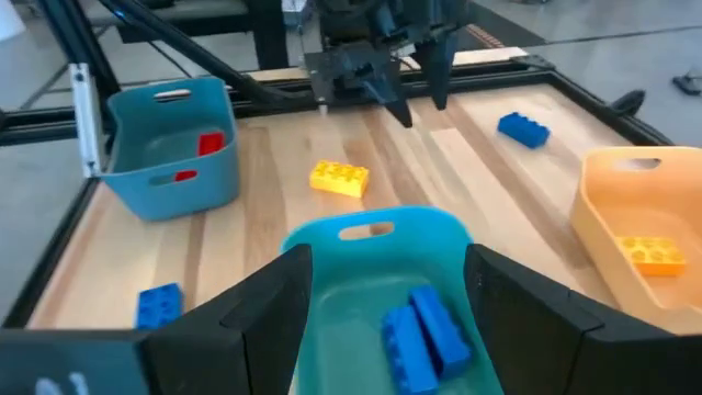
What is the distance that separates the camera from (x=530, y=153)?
19.09 inches

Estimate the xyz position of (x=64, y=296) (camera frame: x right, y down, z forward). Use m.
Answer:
(-0.274, 0.090, 0.327)

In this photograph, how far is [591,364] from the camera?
5.6cm

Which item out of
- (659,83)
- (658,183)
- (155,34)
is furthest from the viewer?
(659,83)

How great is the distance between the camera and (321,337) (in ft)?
0.95

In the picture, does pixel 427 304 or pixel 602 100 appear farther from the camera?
pixel 602 100

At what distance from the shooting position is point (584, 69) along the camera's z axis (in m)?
2.83

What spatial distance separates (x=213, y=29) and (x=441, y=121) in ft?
2.04

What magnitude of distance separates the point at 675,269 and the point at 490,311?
1.153 feet

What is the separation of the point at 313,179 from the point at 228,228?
0.11 metres

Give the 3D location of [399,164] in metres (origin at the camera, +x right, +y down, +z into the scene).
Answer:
(0.058, -0.050, 0.471)

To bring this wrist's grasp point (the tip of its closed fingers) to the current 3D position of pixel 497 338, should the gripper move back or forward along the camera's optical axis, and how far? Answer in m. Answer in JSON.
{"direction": "back", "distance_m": 0.025}

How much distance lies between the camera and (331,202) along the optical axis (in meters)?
0.42

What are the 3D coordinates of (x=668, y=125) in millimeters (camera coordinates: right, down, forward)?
(1970, -478, 2200)

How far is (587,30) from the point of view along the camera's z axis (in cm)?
345.9

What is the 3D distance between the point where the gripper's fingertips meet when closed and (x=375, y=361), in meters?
0.20

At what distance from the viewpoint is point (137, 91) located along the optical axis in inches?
18.60

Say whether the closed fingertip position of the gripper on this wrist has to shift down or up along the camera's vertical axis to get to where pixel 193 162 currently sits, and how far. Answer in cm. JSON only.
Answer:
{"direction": "up", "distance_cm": 5.7}

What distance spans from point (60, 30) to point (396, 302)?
519 millimetres

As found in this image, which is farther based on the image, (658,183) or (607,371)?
(658,183)

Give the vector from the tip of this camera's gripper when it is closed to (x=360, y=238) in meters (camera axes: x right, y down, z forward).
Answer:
(-0.007, 0.014, 0.195)

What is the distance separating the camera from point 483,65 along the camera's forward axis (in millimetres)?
662

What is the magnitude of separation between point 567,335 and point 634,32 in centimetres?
459.9

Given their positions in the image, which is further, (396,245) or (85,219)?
(85,219)

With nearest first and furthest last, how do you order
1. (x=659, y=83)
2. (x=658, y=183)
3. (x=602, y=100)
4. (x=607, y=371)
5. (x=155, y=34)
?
(x=607, y=371)
(x=658, y=183)
(x=155, y=34)
(x=602, y=100)
(x=659, y=83)

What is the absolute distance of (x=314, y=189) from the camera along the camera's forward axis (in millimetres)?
436

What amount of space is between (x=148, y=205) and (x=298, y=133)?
0.770 ft
